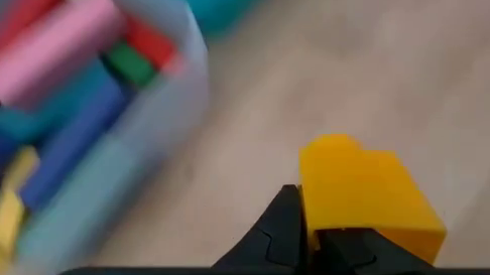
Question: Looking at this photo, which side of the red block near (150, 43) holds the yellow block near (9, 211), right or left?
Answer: Left

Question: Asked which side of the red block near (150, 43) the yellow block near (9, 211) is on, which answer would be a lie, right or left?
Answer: Right

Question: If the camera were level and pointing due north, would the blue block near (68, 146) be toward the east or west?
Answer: West

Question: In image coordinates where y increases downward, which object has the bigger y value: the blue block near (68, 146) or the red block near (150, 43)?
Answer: The blue block

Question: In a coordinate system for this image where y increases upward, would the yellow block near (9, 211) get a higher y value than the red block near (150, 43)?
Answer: No

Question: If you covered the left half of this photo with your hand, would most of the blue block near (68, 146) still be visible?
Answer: No

